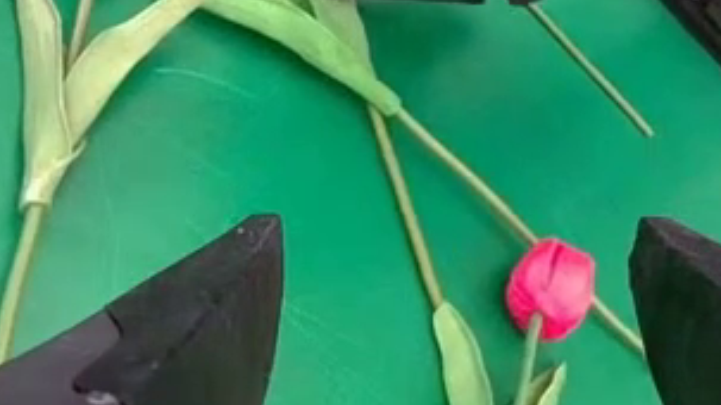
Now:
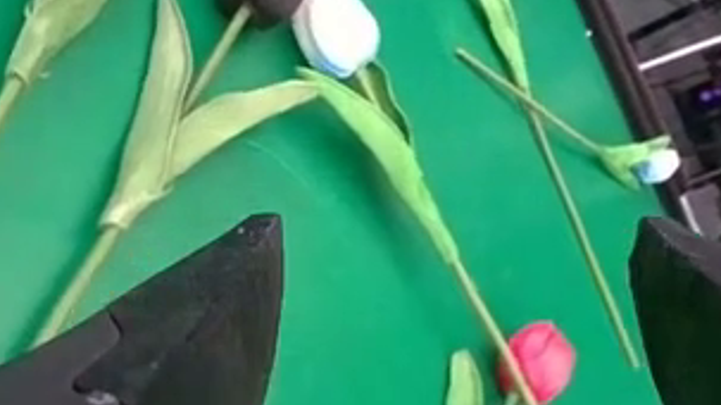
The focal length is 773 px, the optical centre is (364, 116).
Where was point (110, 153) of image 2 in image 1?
[10, 134]
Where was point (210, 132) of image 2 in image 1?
[102, 75]
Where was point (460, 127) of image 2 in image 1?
out of view
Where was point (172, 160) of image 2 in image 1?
[72, 119]
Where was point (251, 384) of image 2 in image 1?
on the gripper
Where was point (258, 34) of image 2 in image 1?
out of view
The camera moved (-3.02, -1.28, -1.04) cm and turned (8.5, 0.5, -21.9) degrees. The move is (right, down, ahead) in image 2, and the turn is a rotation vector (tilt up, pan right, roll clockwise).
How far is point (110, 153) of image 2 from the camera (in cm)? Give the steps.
Match in image 1: (10, 134)
Lens distortion: small
Corrected for the turn = (10, 134) rotated by (-8.5, -0.5, 21.9) degrees = (-1, 111)
Parallax in x = -1 - 110 = -111 px
Pixels from centre = -1 - 364 = -365 px
Depth = (focal length * move right - pixels from centre * move ahead) / parallax = (773 * (-3.02) - (-365) * (-1.04)) / (-111) = (-2334.46 - 379.6) / (-111) = -2714.06 / (-111) = 24.5 cm
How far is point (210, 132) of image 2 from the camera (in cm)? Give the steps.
Match in image 1: (102, 75)
Lens distortion: small
Corrected for the turn = (102, 75) rotated by (-8.5, -0.5, 21.9) degrees = (109, 91)
Parallax in x = 109 - 210 = -101 px
Pixels from centre = 109 - 364 = -255 px
Depth = (focal length * move right - pixels from centre * move ahead) / parallax = (773 * (-3.02) - (-255) * (-1.04)) / (-101) = (-2334.46 - 265.2) / (-101) = -2599.66 / (-101) = 25.7 cm
